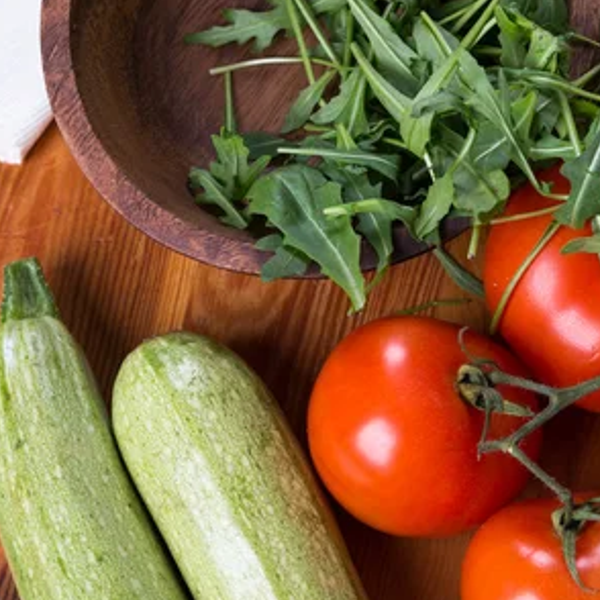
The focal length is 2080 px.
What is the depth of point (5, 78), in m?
0.70
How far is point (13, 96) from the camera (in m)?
0.70
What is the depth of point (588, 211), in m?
0.58
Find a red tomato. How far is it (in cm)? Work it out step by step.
Location: (411, 429)
Opposite edges: (358, 329), (464, 529)
Span in pixels = √((464 − 358)² + (529 − 329)²) = 226 px
Real span ≈ 6.7 cm
Depth = focal length × real span / span in pixels = 2080 × 6.7 / 226 = 61.7 cm
